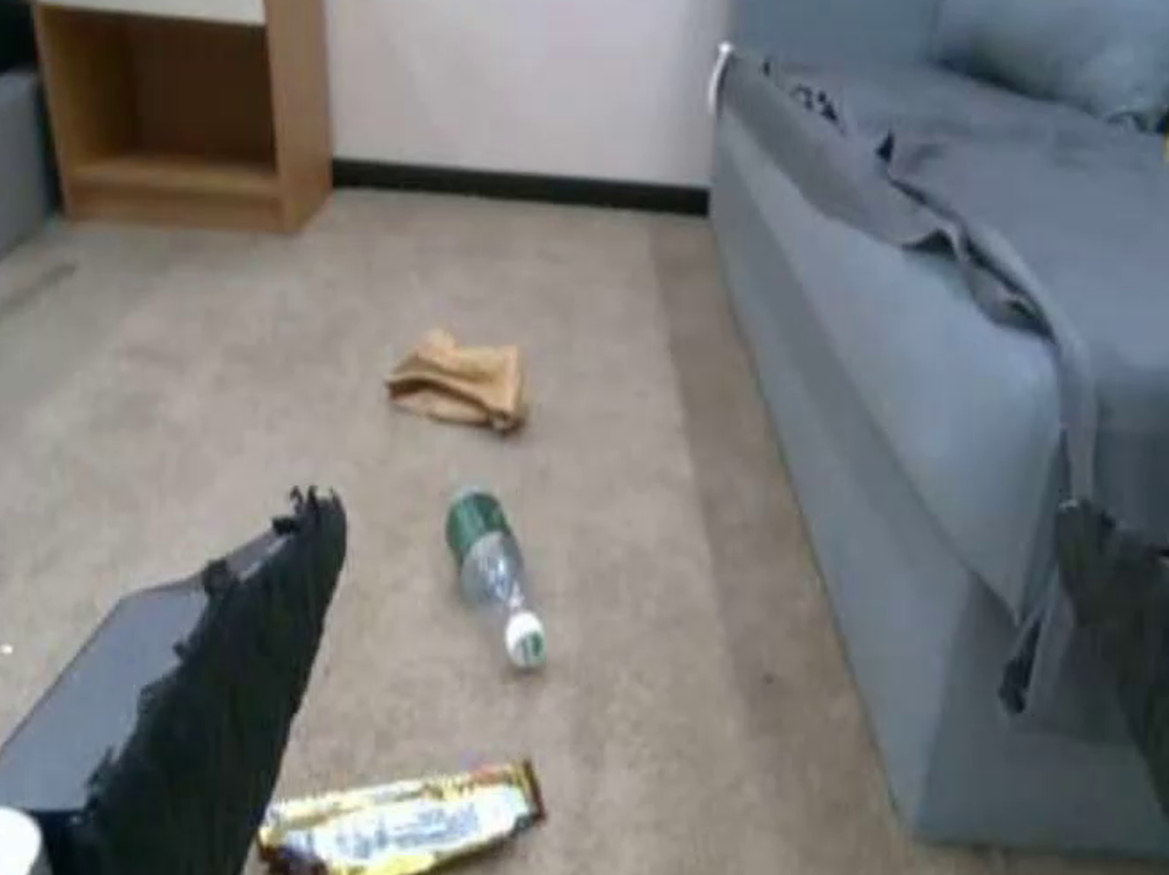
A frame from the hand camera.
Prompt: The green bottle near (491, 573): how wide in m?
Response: Around 0.059 m.

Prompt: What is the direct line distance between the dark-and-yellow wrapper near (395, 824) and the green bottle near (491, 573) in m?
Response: Around 0.224 m.

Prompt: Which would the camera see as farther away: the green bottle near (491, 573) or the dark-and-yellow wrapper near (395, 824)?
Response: The green bottle.

